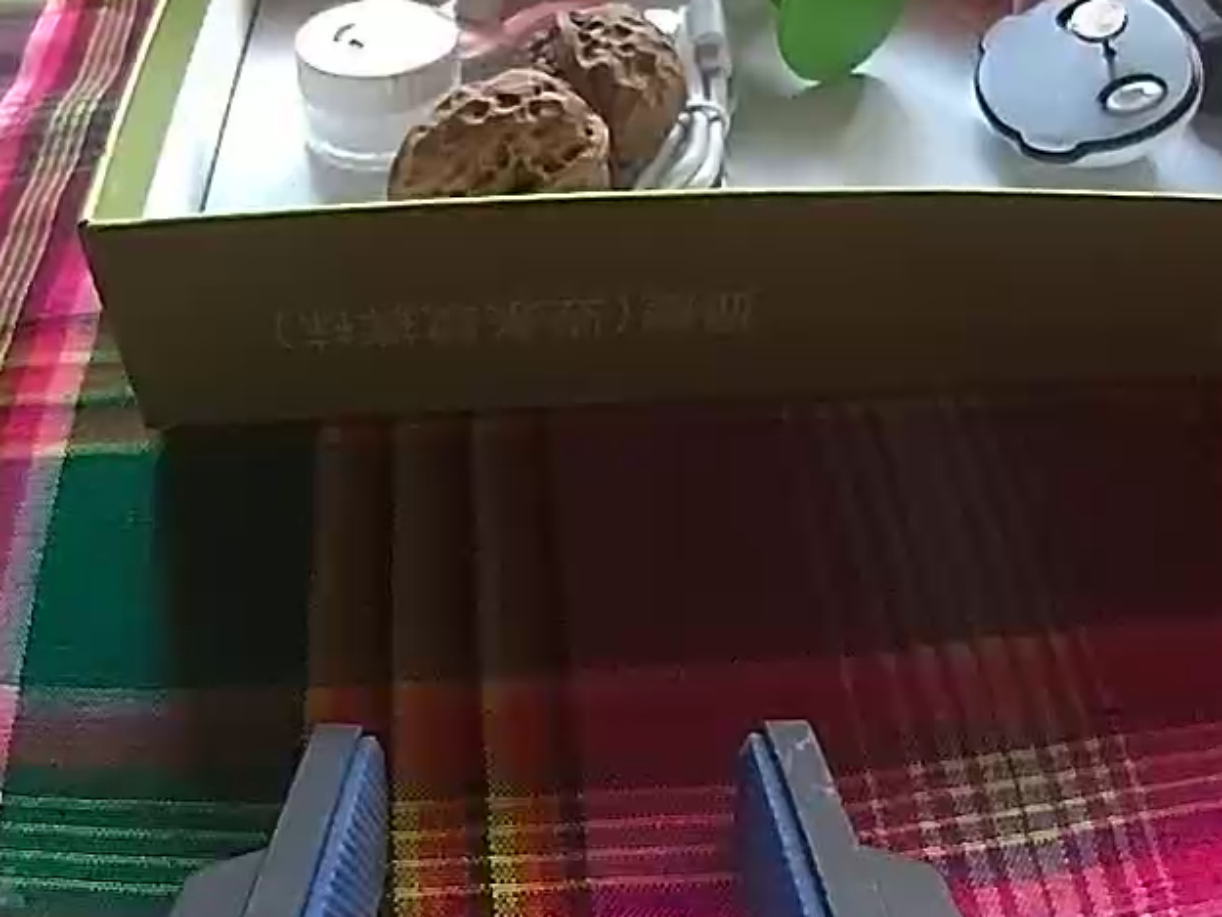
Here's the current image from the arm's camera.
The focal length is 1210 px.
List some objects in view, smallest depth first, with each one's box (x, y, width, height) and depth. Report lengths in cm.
1. brown walnut: [387, 68, 223, 131]; 15.5 cm
2. brown walnut: [532, 4, 156, 180]; 17.4 cm

